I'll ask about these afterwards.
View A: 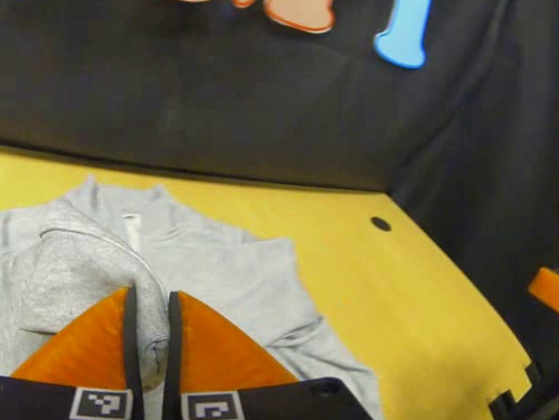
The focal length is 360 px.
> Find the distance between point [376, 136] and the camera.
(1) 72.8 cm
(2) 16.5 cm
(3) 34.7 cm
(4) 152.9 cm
1
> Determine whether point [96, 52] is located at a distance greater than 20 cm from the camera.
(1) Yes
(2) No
1
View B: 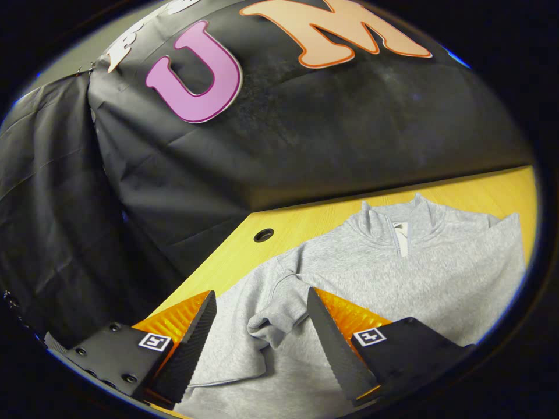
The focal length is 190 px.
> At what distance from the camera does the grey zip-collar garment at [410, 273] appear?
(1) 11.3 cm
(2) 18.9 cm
2
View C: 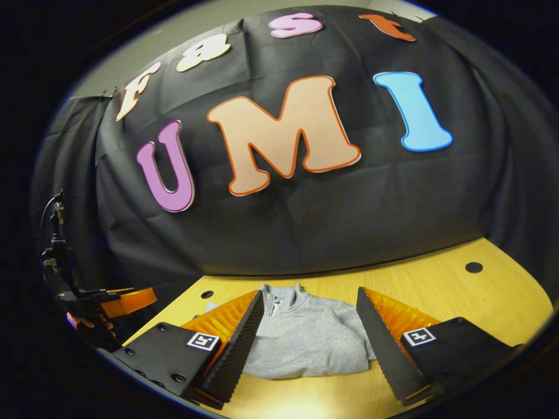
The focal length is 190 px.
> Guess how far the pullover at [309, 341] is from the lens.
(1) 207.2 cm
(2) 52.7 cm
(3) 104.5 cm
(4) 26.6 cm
4
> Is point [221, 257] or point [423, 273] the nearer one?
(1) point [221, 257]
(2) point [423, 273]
2
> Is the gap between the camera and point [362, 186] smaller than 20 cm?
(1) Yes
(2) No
2
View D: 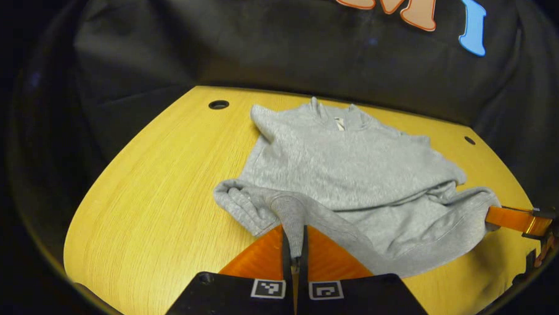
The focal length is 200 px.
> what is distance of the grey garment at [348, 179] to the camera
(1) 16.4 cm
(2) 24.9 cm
2
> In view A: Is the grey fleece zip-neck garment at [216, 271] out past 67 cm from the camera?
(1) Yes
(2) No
2
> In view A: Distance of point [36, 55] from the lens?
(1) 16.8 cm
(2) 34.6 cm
2
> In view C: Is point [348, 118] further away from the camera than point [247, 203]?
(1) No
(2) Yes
1
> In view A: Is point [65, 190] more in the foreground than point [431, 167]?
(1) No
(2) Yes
2
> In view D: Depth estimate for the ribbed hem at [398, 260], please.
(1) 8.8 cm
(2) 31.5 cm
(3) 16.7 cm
3
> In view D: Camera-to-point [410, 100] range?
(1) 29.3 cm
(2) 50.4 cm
2
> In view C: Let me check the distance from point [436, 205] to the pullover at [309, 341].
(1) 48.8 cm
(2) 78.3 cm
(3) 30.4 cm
1
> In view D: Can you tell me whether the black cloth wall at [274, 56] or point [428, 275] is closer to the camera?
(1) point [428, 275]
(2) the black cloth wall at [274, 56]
1
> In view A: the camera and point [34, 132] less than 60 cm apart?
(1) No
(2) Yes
2
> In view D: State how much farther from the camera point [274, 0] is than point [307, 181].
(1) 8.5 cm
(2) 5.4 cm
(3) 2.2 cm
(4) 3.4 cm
1
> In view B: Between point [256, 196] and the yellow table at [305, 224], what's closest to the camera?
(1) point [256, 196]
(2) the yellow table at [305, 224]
2
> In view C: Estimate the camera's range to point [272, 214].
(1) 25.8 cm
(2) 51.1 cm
2
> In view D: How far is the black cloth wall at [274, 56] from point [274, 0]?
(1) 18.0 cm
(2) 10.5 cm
1
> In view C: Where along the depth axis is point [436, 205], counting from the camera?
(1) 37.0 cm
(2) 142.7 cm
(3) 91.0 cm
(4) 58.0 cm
1
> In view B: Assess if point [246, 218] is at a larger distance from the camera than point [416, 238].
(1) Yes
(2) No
1
